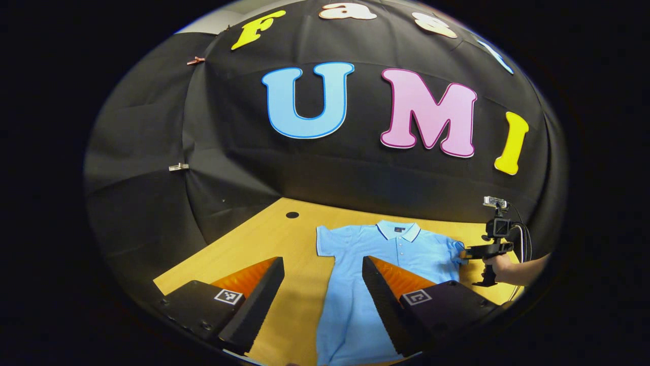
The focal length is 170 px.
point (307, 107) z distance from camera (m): 0.467
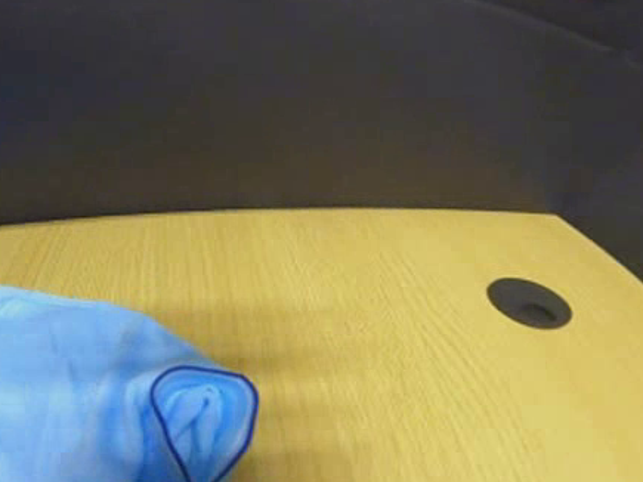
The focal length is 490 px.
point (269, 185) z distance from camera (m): 0.367
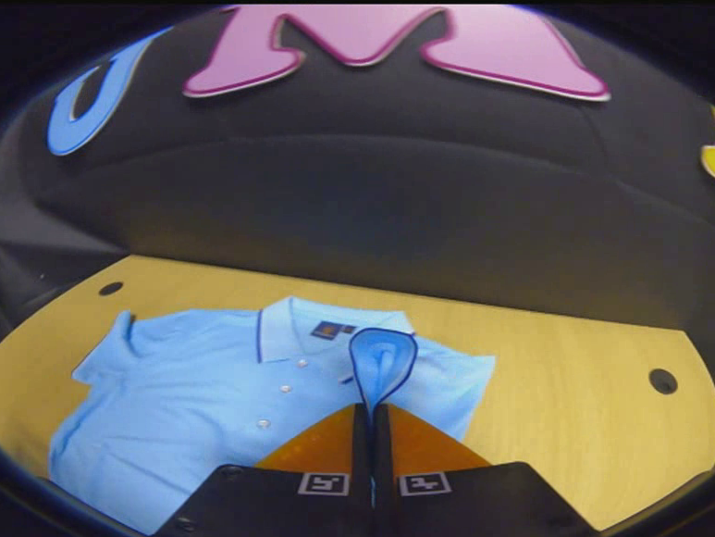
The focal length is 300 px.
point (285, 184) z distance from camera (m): 0.345
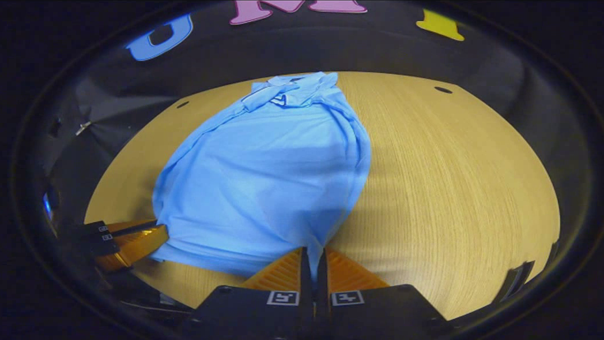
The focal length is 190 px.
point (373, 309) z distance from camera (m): 0.053
